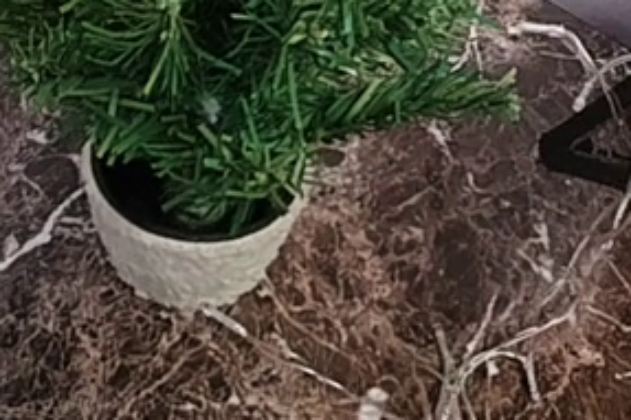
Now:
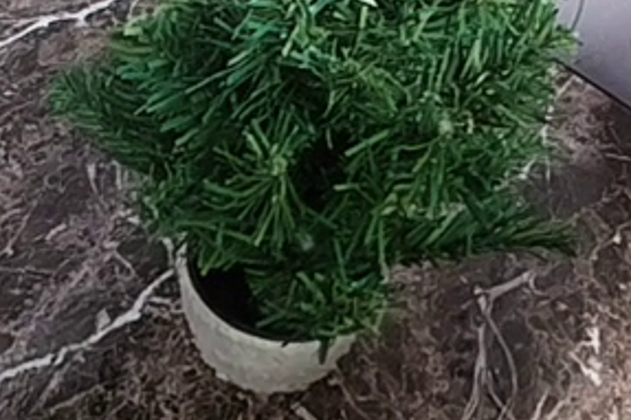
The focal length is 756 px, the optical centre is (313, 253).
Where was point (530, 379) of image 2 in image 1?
[478, 279]
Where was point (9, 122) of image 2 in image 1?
out of view
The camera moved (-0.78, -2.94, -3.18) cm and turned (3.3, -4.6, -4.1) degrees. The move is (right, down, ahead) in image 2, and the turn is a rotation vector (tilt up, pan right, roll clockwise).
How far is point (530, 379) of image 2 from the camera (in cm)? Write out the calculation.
In image 1: (478, 279)
Lens distortion: too large to triangulate
Depth: about 43.3 cm
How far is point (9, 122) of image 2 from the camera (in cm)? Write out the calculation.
In image 1: out of view, so can't triangulate
Depth: about 47.6 cm
